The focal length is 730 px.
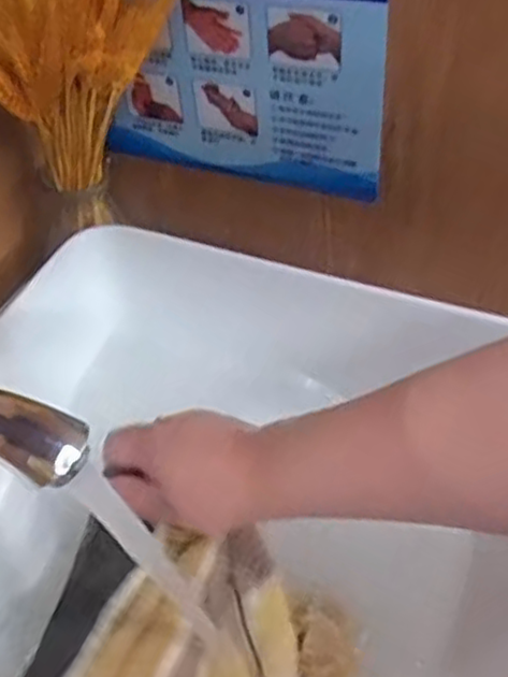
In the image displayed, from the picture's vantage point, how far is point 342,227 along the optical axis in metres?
0.582

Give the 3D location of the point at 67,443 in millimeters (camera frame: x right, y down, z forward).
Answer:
(-80, 44, 317)

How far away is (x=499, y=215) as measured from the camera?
52.2cm

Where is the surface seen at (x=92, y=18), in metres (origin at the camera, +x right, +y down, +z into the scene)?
(-0.101, -0.201, 0.434)

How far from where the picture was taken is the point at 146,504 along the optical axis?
17.20 inches

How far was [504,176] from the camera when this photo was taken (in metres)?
0.503

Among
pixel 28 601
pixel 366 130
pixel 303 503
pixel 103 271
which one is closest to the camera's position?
pixel 303 503

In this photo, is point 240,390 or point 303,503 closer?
point 303,503

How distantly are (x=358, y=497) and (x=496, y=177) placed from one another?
0.257 meters

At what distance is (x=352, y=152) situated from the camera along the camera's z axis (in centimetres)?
53.0

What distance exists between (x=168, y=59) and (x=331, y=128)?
13.6cm

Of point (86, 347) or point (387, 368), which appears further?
point (86, 347)

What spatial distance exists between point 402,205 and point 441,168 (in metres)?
0.046

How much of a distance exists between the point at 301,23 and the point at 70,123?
181mm

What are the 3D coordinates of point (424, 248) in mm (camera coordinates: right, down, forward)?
(129, -69, 559)

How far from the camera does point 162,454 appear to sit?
42.5cm

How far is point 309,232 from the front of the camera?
0.601 m

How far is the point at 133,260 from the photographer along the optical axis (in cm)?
55.7

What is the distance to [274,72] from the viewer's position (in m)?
0.507

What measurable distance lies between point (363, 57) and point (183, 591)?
1.120 feet

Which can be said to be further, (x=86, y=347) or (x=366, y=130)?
(x=86, y=347)

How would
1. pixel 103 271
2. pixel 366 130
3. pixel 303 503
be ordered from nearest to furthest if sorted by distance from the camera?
pixel 303 503 → pixel 366 130 → pixel 103 271

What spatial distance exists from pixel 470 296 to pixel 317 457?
0.247 metres
